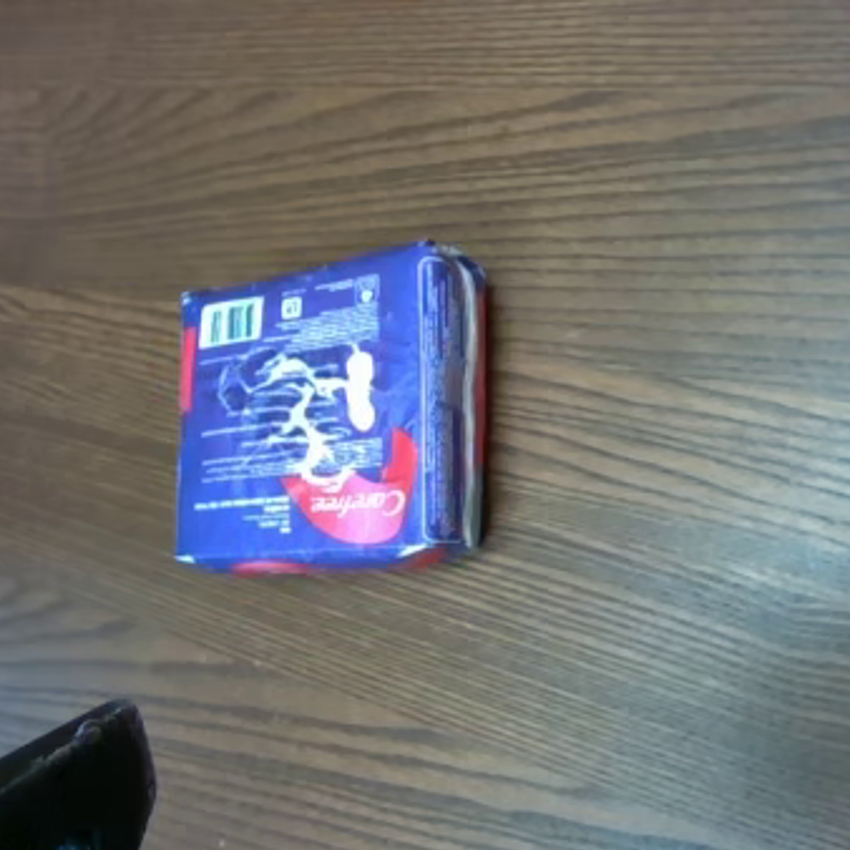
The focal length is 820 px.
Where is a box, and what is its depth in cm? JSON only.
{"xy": [333, 365], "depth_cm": 31.3}
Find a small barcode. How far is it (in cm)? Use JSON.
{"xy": [232, 318], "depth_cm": 33.6}
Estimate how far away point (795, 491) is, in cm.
30.2
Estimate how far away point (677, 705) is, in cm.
30.7
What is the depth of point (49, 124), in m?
0.490
